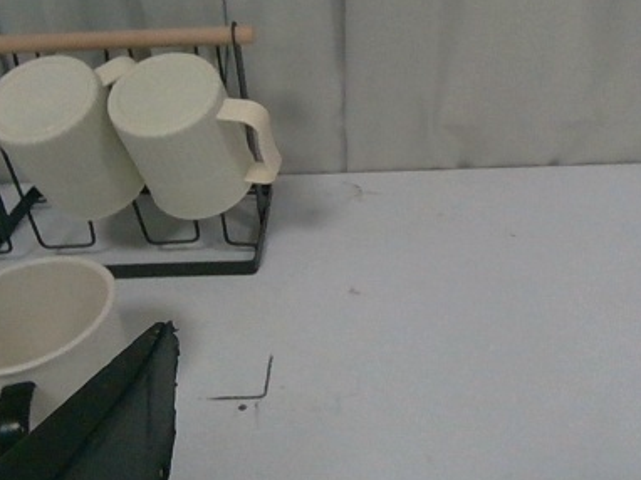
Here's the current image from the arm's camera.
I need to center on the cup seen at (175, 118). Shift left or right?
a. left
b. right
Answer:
a.
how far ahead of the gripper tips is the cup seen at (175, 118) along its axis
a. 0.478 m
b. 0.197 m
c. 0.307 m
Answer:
c.
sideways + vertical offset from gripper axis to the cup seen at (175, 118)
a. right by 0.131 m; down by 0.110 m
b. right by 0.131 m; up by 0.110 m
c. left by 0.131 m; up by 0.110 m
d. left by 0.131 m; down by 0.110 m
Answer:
d.
